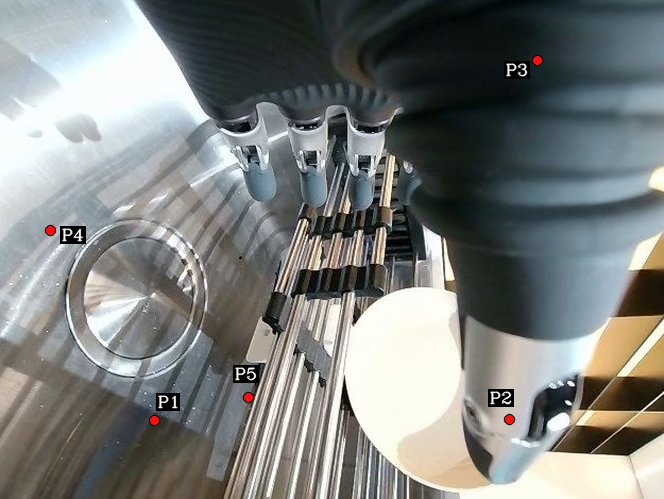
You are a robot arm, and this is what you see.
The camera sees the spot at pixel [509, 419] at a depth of 7 cm.
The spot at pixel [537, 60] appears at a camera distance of 4 cm.
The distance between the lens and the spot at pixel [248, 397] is 42 cm.
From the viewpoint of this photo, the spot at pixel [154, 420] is 30 cm away.
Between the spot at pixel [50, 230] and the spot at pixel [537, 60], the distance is 31 cm.
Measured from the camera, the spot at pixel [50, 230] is 25 cm away.
